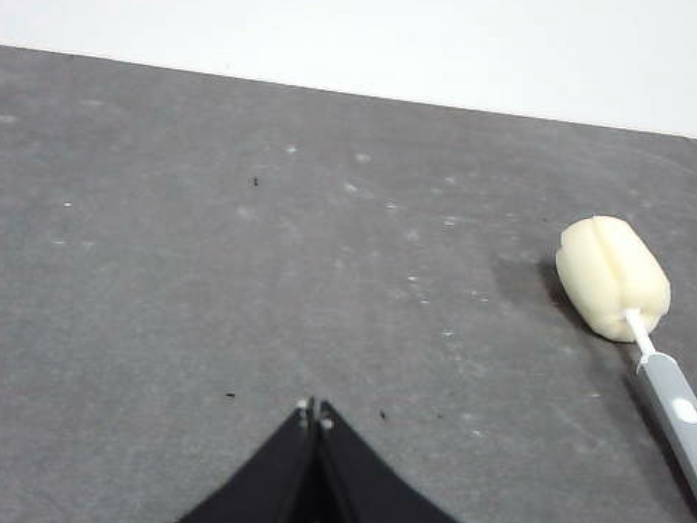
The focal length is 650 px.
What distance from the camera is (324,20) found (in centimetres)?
70.3

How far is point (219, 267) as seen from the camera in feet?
1.291

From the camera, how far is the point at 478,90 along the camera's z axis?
0.755 metres

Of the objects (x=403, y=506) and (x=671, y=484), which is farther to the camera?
(x=671, y=484)

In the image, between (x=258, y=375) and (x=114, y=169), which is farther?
(x=114, y=169)

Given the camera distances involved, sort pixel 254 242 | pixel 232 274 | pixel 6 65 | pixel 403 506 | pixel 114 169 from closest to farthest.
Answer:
pixel 403 506 < pixel 232 274 < pixel 254 242 < pixel 114 169 < pixel 6 65

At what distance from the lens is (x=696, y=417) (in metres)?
0.315

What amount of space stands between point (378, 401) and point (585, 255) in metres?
0.171

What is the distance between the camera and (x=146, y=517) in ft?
0.776

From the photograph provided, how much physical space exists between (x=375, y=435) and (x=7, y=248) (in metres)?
0.239

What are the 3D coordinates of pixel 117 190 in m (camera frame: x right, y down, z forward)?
(-0.163, -0.050, 0.456)

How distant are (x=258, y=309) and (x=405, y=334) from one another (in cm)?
8.4

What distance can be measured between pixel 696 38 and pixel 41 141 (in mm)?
674

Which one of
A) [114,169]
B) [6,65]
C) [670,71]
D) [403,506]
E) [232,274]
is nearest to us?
[403,506]

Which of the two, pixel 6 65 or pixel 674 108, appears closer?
pixel 6 65

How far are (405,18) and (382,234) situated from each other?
0.337 metres

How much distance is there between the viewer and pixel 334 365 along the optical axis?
0.334 m

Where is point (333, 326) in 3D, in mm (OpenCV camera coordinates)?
(-8, 36, 362)

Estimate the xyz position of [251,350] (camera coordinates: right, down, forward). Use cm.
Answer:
(-5.0, 4.6, 33.1)

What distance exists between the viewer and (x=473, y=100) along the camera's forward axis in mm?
761

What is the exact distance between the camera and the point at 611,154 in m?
0.708

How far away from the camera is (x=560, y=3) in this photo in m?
0.712

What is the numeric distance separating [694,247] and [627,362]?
207 millimetres
